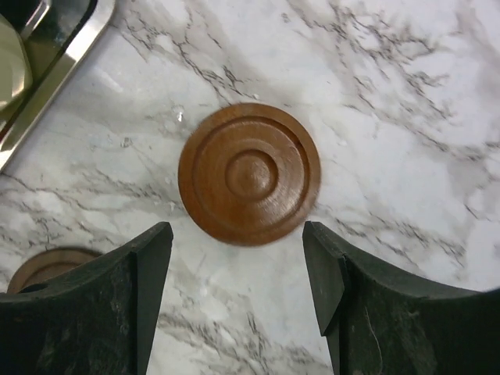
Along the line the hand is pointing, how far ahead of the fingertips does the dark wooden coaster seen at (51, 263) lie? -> About 2.3 centimetres along the axis.
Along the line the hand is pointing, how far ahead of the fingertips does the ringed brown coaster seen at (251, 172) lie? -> About 8.0 centimetres along the axis.
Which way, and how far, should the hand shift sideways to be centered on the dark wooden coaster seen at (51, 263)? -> Roughly 14.3 centimetres to the left.
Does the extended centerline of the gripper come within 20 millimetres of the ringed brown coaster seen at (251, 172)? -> No.
